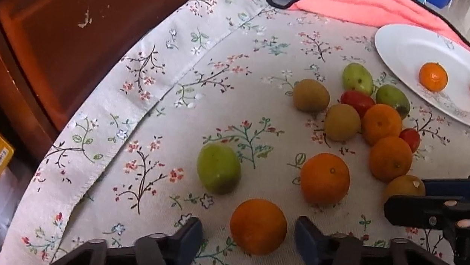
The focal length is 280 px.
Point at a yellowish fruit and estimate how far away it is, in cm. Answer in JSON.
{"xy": [343, 121], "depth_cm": 20.0}
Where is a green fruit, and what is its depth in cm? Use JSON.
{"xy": [219, 169], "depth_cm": 17.0}
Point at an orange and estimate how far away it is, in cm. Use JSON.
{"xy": [257, 224], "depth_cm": 14.6}
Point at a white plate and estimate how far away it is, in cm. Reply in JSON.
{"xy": [404, 46], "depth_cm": 30.5}
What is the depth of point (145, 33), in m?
0.256
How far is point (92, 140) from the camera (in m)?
0.189
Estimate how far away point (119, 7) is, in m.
0.209
